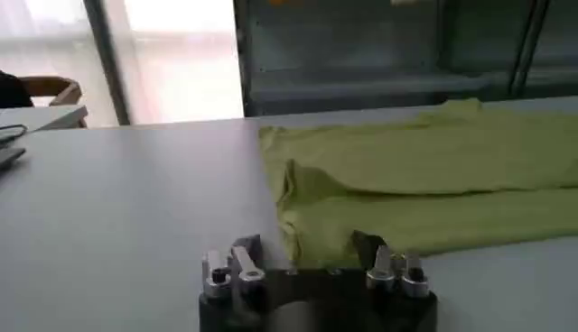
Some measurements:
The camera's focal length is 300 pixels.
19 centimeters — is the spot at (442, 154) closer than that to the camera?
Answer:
no
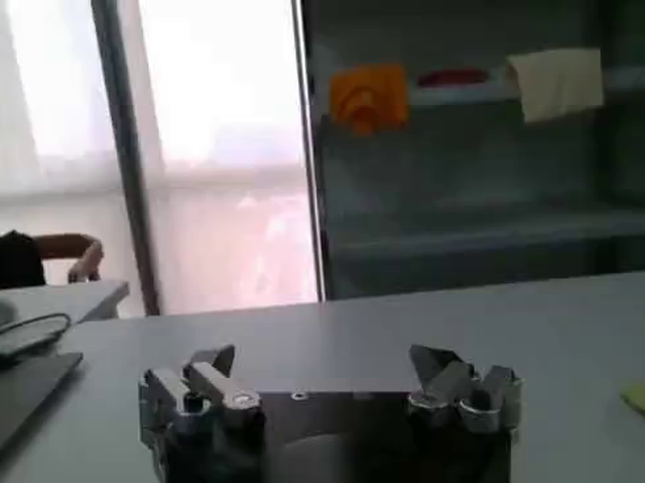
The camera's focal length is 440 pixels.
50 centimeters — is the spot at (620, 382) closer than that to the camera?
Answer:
yes
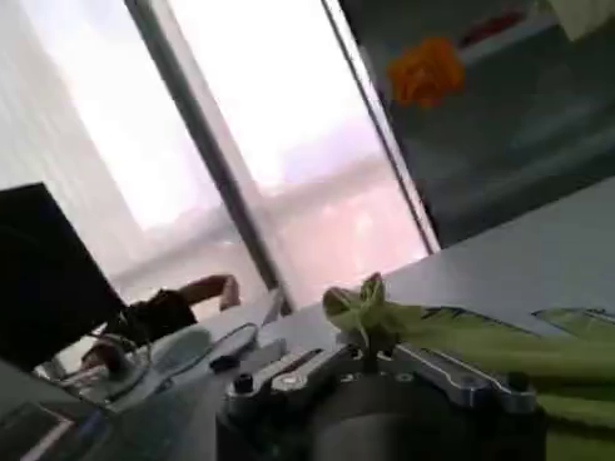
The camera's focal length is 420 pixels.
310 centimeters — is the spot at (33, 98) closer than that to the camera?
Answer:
yes
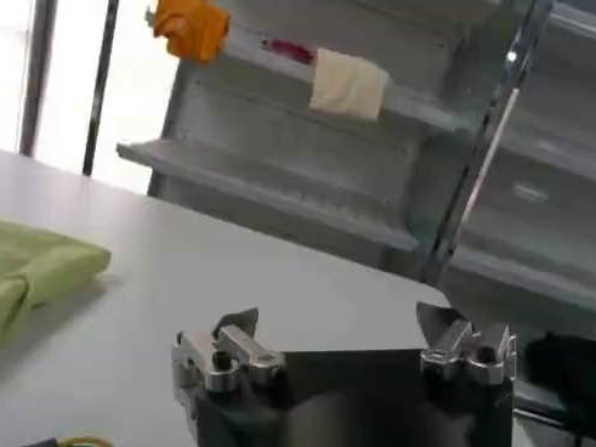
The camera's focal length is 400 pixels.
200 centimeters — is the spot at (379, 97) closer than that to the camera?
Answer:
yes
